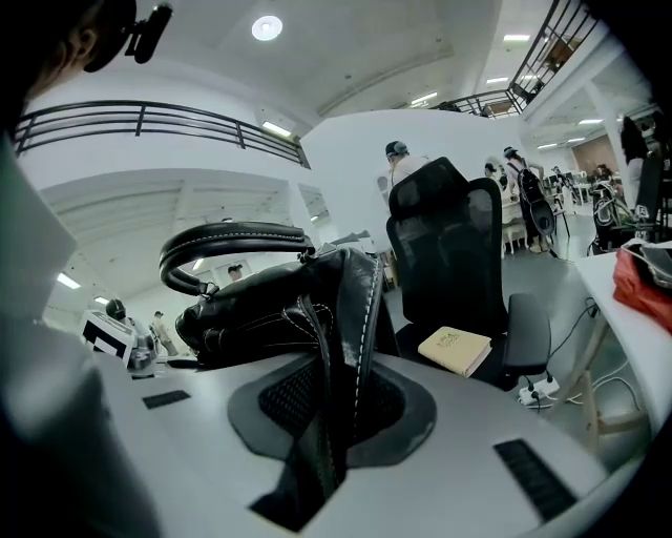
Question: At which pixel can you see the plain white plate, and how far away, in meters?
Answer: No plain white plate in this image.

